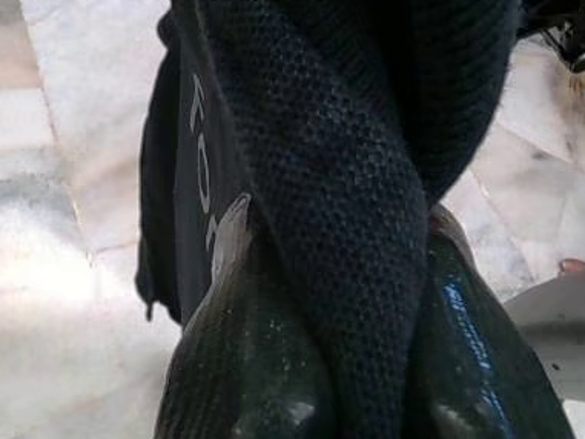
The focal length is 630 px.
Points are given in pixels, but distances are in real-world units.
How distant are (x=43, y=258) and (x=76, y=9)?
0.459 meters

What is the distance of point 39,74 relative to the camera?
3.202 ft

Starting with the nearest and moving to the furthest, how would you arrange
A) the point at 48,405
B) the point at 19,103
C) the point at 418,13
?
the point at 418,13 → the point at 48,405 → the point at 19,103

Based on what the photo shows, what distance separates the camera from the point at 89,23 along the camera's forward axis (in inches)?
40.78

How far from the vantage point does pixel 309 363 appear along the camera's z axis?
5.8cm

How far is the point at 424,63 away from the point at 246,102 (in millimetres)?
18

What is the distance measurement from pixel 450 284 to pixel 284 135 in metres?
0.023

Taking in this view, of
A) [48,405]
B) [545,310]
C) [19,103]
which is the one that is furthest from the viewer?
[19,103]

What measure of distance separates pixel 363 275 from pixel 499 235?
1076 millimetres

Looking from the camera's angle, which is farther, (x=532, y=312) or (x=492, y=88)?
(x=532, y=312)

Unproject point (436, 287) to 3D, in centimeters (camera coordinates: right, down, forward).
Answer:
(1.5, 0.7, 6.3)

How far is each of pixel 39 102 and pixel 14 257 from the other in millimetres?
259

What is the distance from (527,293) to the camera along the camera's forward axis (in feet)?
1.528

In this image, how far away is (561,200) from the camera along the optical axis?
1.135 metres

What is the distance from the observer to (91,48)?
1.016 m

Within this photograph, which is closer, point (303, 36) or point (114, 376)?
point (303, 36)

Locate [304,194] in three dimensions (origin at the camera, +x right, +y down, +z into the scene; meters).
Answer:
(0.001, -0.002, 0.059)

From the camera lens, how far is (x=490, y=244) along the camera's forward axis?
1.061 metres

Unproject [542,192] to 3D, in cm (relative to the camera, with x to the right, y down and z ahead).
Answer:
(46.0, -5.0, 113.3)

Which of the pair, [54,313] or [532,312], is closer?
[532,312]

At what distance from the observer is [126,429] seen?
2.604 ft

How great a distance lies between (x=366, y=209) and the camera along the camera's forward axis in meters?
0.058

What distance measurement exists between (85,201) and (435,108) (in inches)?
35.41
